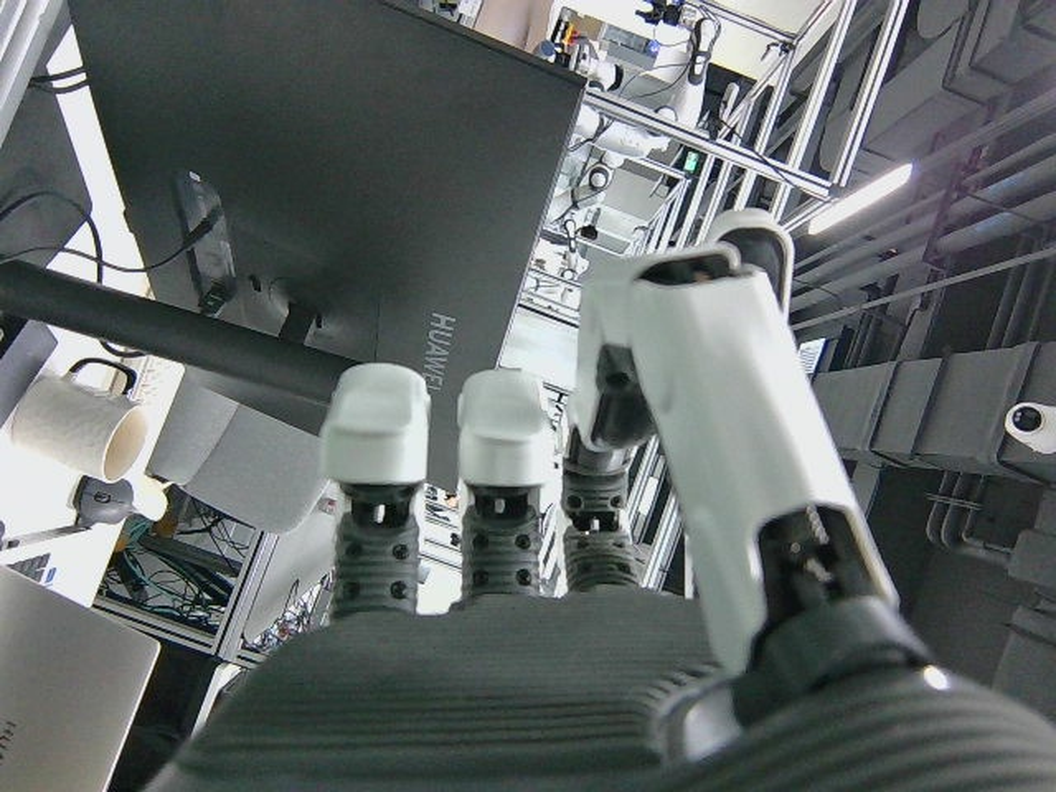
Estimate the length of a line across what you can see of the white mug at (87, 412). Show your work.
Real span ≈ 11.9 cm
Opposite edges: (31, 388), (146, 438)
Span in the image = √((146 - 31)² + (438 - 388)²) = 125 px
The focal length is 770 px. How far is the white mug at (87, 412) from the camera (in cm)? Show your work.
Depth = focal length · real span / span in the image = 770 · 11.9 / 125 = 73.3 cm
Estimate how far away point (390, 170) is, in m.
0.479
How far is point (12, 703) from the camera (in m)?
0.684
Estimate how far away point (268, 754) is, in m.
0.091
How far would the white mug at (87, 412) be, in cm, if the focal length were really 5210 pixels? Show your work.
Depth = focal length · real span / span in the image = 5210 · 11.9 / 125 = 496.0 cm
